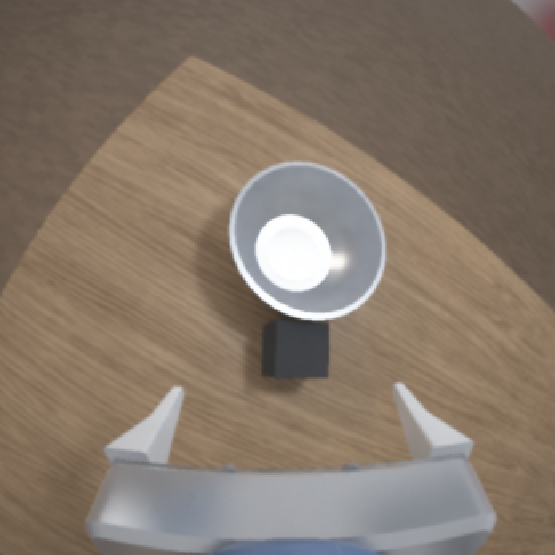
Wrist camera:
alignment offset from the tool axis to the bowl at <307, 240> (centimetres; positive means right and down): (2, -2)
tool-frame up/down offset to point <239, 151> (centimetres; count down as positive): -9
point <554, 341> vs the cube gripper proximity: cube
claw alignment to point <255, 136> (centimetres; use signs: + is right and down): (-3, -11)
sideways move to point <239, 151> (centimetres; positive means right): -4
sensor-to-bowl distance (centimetres): 27
